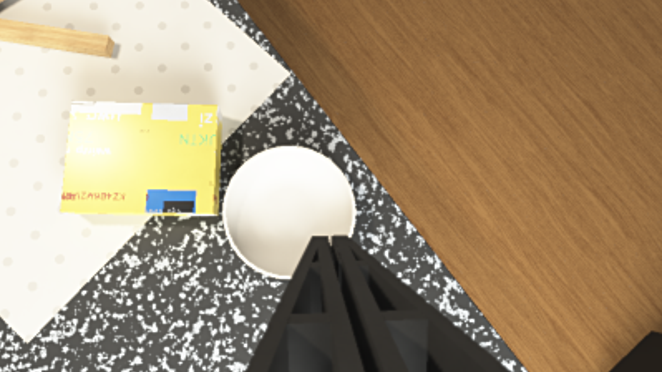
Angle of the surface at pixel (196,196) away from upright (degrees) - 90 degrees
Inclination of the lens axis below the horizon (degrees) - 79 degrees
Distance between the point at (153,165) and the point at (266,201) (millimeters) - 124 mm
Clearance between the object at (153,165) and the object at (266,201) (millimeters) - 9 mm
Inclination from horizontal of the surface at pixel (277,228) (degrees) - 0 degrees
